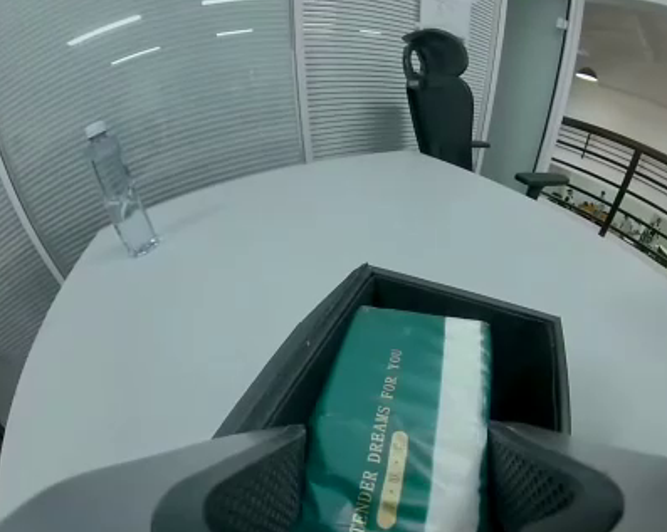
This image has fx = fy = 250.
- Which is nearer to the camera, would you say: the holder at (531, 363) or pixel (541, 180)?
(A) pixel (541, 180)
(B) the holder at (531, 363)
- B
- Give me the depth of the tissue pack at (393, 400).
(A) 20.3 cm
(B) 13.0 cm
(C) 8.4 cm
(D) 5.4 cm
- C
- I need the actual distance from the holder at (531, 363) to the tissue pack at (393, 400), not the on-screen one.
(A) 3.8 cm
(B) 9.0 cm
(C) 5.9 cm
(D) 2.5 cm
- B
